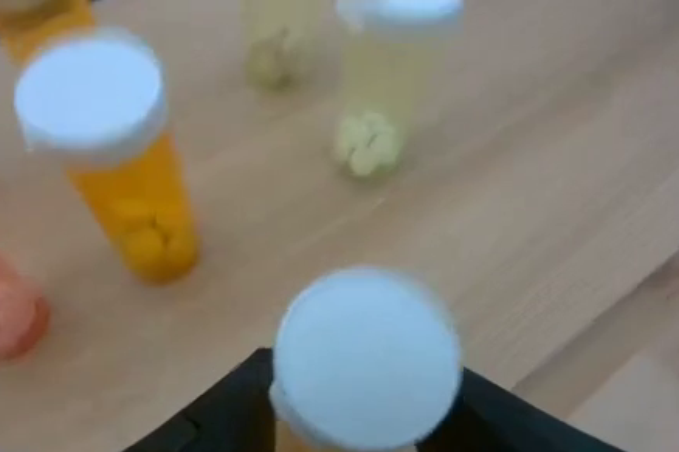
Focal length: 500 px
Treated as a south-up map, would the small white-capped bottle at [399, 30] lie to the south of the white cap at [368, 353]?

yes

If a horizontal line swept up the image from its bottom edge, which would it touch first, the white cap at [368, 353] or the small white-capped bottle at [399, 30]?

the white cap

